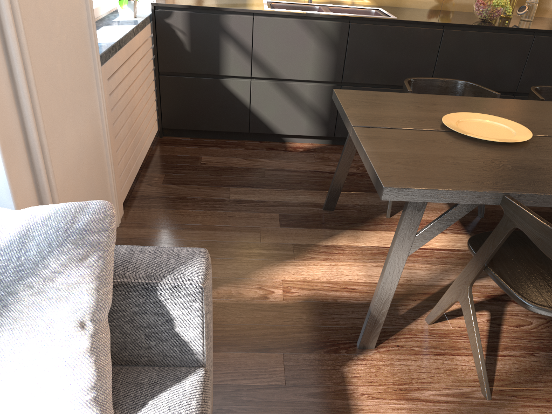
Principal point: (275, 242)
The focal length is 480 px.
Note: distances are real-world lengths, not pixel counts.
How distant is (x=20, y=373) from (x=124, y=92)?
6.46ft

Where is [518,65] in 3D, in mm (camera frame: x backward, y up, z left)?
(-3295, 1226, -1679)

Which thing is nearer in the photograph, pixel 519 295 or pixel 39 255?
pixel 39 255

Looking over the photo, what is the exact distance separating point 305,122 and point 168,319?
2.63m

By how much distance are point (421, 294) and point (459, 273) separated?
290mm

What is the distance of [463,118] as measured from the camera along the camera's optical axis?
6.78ft

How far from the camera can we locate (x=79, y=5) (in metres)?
1.80

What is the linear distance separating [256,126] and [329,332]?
201 centimetres

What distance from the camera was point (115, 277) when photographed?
3.43 feet

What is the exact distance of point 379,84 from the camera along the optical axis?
335 cm

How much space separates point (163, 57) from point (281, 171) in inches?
43.0

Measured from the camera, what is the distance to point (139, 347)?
1130 mm

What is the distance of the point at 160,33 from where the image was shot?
309 cm

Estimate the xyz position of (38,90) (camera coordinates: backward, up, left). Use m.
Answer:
(-1.47, 0.47, 0.73)

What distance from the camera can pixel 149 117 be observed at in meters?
3.13

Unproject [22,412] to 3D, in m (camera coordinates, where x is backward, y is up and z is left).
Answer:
(-0.89, -0.32, 0.48)

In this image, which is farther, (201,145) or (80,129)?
(201,145)

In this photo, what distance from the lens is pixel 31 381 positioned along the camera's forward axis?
2.91 ft

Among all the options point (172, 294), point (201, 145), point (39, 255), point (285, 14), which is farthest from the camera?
point (201, 145)

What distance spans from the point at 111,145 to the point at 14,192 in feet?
3.22

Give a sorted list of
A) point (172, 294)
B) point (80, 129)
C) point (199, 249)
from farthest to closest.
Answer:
point (80, 129)
point (199, 249)
point (172, 294)

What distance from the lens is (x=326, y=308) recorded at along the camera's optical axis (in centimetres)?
200

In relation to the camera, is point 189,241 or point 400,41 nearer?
point 189,241
